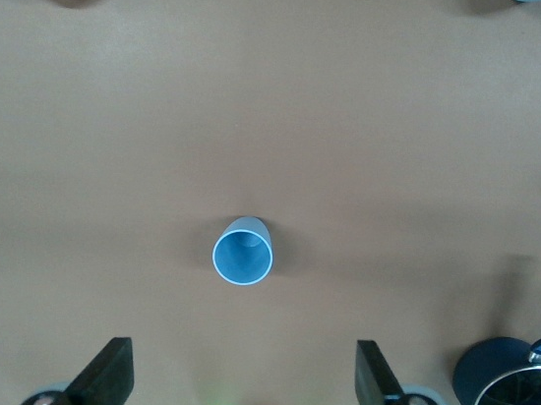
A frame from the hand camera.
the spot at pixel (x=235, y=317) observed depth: 638 mm.
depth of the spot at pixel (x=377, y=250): 600 mm.
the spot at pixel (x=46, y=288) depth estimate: 636 mm.
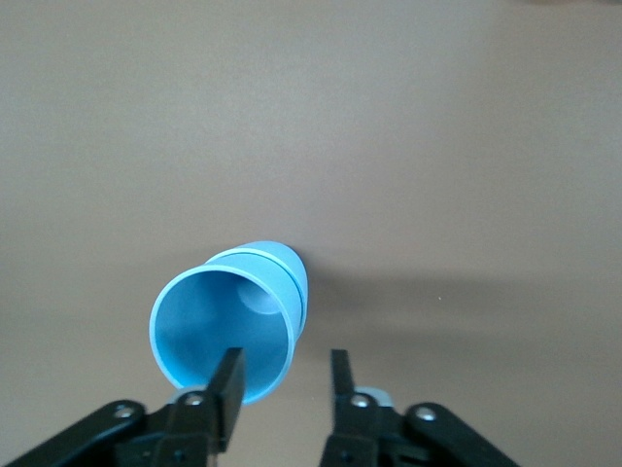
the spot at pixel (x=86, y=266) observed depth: 359 mm.
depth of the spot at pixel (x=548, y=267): 335 mm.
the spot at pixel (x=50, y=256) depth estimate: 360 mm.
